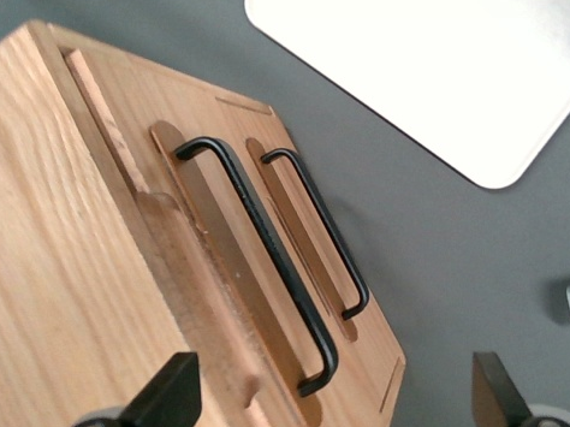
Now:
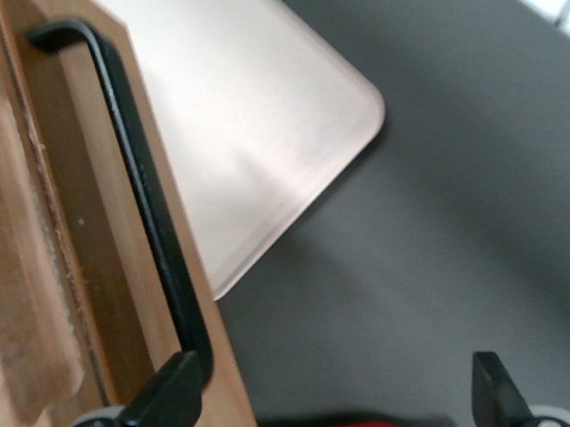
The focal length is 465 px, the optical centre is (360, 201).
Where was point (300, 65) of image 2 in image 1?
out of view
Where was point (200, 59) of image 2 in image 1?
out of view
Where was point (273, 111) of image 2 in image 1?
[537, 7]
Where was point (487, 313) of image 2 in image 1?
out of view
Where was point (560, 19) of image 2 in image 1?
out of view
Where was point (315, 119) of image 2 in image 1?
out of view
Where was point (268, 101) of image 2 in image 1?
out of view
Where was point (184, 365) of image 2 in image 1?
on the gripper
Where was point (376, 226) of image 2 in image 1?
out of view
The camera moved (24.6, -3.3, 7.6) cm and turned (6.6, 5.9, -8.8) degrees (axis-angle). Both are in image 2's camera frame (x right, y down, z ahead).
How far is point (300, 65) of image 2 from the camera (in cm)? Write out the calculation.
Match in image 1: out of view, so can't triangulate
Depth by eye ≈ 45.3 cm
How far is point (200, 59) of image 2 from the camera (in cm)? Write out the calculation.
Match in image 1: out of view, so can't triangulate
Depth by eye ≈ 46.3 cm
